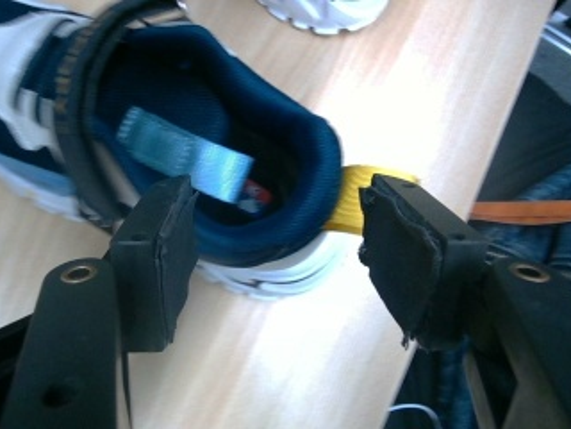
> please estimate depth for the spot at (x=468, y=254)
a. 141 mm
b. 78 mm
b
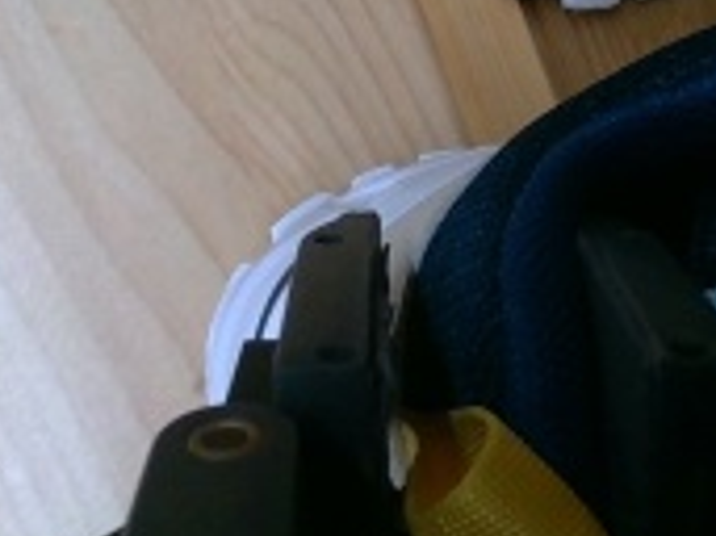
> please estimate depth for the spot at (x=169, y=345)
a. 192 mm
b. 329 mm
a
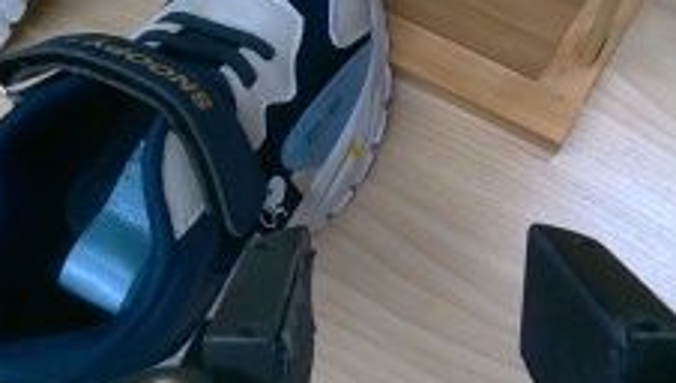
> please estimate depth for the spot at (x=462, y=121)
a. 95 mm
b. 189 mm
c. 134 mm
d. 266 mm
d
